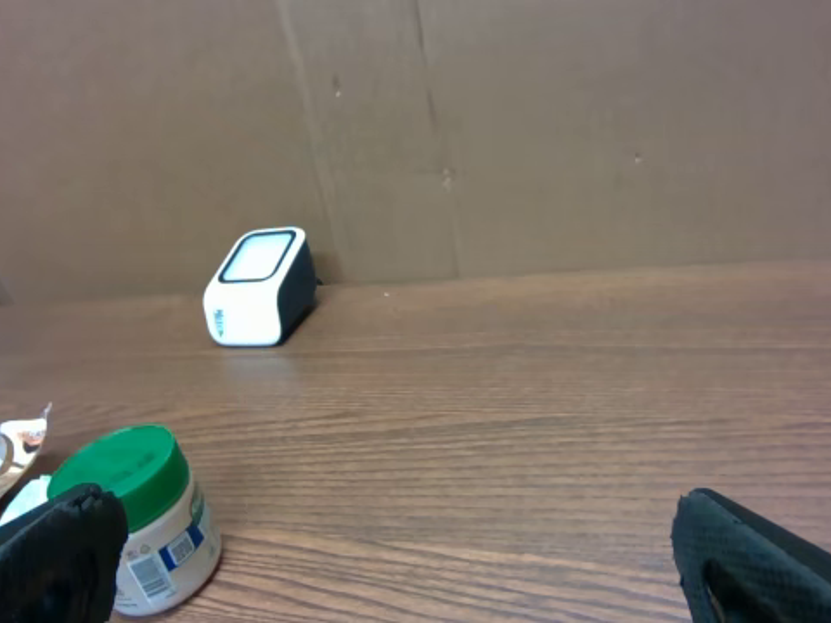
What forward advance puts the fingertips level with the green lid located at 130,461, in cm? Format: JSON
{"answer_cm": 16.4}
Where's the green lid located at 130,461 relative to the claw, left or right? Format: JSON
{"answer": "left"}
